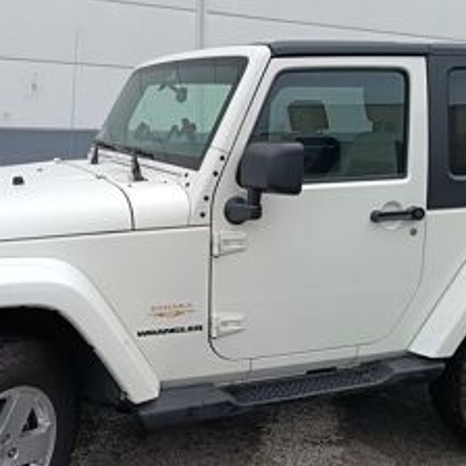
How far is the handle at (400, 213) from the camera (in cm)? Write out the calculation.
Edge pixels: (369, 215), (425, 213)
Real size: about 22.2 cm
Size in the image = sqrt((425 - 369)^2 + (215 - 213)^2) = 56 px
Focal length: about 690 px
Depth = focal length * real size / size in the image = 690 * 22.2 / 56 = 273.5 cm
